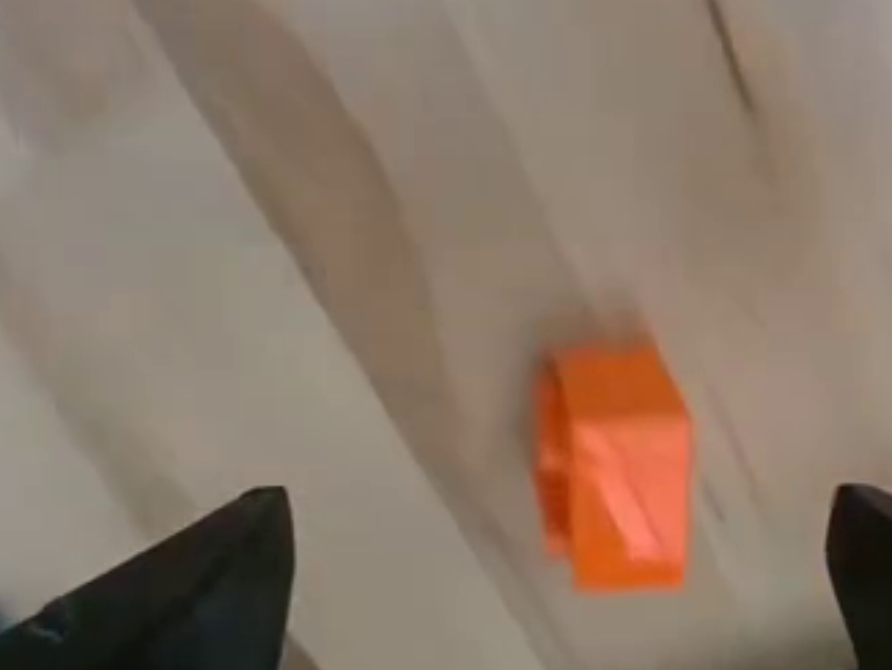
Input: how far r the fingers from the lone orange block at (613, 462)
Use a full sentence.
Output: From the fingertips, the distance to the lone orange block at (613, 462) comes to 1.4 in.
